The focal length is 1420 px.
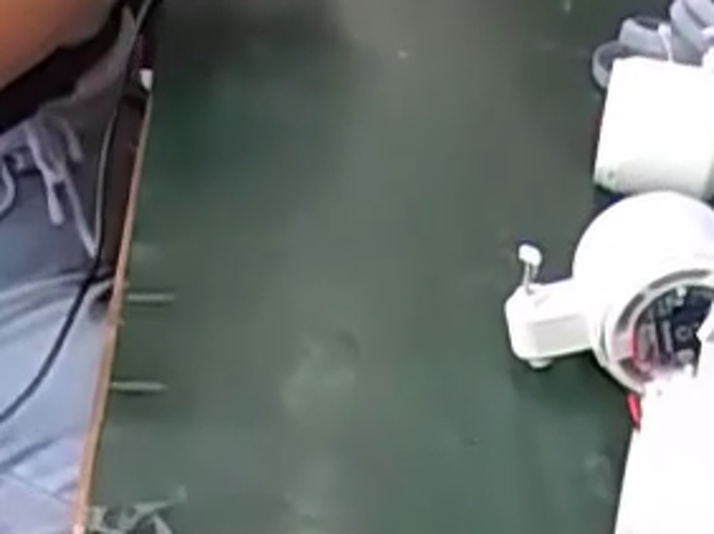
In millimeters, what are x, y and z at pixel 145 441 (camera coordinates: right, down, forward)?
(-65, 54, 450)

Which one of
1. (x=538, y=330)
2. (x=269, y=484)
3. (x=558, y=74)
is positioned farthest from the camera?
(x=558, y=74)

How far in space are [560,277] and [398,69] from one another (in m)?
0.27

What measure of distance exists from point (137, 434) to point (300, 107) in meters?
0.33

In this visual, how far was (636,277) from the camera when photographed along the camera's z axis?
0.47 metres

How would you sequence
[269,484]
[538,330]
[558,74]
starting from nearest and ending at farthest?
[269,484]
[538,330]
[558,74]

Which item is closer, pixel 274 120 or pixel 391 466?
pixel 391 466

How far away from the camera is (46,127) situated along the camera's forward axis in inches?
29.46

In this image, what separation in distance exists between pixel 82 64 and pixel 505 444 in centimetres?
38.1

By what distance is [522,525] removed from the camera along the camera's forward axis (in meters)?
0.43

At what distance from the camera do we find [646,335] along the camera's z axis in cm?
47.0

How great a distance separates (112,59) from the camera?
750mm

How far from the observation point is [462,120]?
2.512 feet

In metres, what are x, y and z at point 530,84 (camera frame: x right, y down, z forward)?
(0.092, -0.097, 0.745)

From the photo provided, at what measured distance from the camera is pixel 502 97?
756 mm

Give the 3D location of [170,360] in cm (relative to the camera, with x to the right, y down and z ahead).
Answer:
(-6.2, 3.1, 48.0)

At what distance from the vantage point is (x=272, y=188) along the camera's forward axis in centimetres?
80.3

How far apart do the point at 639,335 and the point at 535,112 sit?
30.4 centimetres

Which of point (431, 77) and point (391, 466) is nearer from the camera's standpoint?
point (391, 466)

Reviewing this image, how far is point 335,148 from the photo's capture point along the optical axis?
781 millimetres

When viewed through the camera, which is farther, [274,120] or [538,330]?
[274,120]

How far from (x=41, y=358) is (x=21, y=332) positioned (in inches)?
0.70

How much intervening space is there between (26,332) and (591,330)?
1.183 ft
